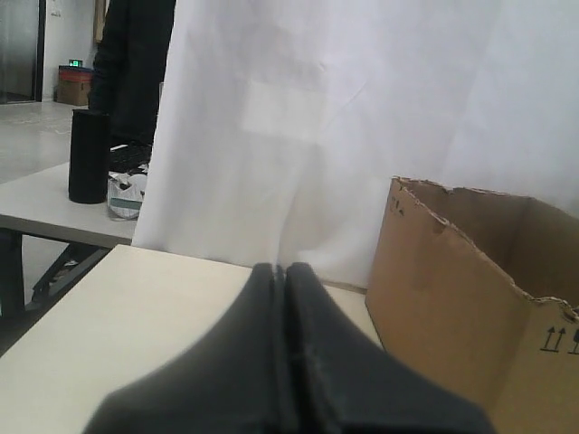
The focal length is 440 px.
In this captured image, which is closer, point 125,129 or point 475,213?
point 475,213

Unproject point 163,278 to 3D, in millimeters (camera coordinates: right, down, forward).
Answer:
(-175, 114, 627)

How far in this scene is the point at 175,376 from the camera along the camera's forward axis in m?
0.062

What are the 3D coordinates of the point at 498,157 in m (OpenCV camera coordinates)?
(0.312, -0.058, 0.662)

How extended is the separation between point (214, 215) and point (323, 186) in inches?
6.83

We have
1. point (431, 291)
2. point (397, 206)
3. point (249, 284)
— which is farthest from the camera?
point (397, 206)

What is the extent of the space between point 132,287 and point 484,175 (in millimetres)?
526

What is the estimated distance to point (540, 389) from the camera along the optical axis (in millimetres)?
340

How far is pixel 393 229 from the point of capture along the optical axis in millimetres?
600

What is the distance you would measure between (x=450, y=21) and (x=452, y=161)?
19.5 cm

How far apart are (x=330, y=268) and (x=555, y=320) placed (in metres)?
0.414

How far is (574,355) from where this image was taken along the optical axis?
12.97 inches

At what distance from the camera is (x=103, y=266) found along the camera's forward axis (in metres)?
0.626

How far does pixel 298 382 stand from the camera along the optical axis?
0.081m

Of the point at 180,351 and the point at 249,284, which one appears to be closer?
the point at 249,284

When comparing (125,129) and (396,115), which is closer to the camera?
(396,115)

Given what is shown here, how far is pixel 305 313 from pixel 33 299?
0.876 meters

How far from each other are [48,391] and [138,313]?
0.477 ft

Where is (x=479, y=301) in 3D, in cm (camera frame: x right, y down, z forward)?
(15.9, 8.6, 37.1)

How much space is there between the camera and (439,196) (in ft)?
2.095

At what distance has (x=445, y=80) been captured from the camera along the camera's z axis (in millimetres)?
632

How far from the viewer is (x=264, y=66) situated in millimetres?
623

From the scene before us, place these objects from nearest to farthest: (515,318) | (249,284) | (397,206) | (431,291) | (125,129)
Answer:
(249,284) < (515,318) < (431,291) < (397,206) < (125,129)
